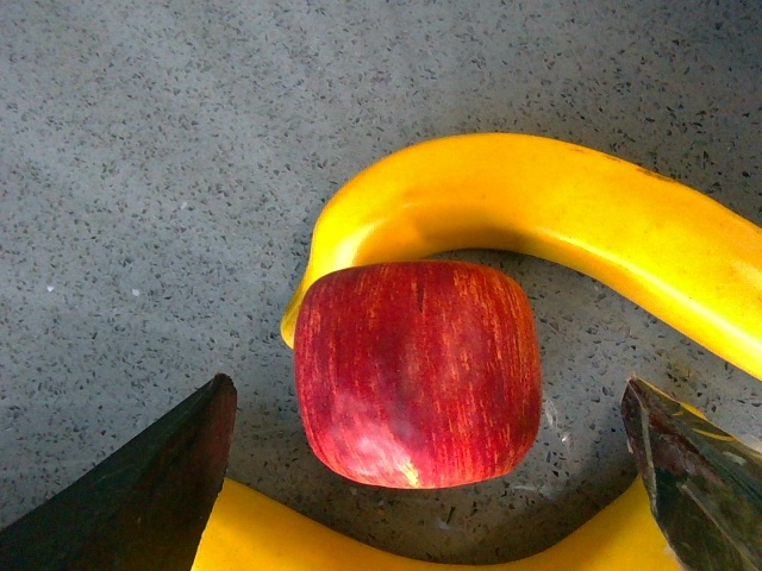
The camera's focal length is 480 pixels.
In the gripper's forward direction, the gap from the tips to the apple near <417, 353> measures 10 mm.
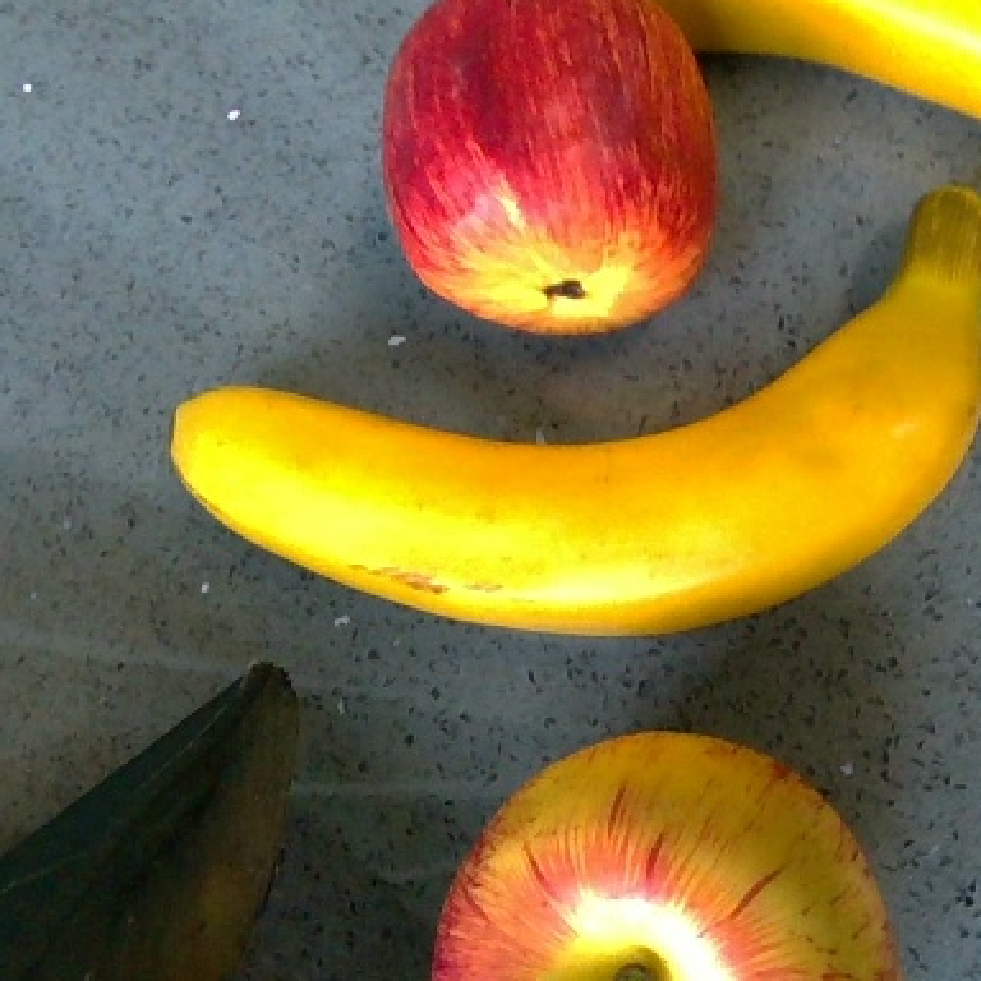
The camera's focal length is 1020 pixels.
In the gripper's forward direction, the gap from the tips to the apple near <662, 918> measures 16 mm.
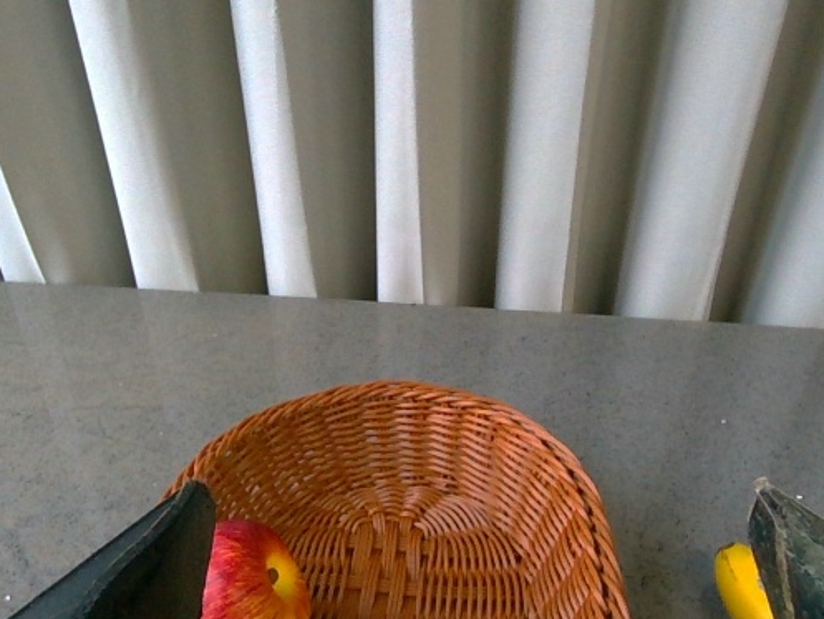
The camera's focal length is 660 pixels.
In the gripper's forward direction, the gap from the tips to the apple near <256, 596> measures 117 mm.
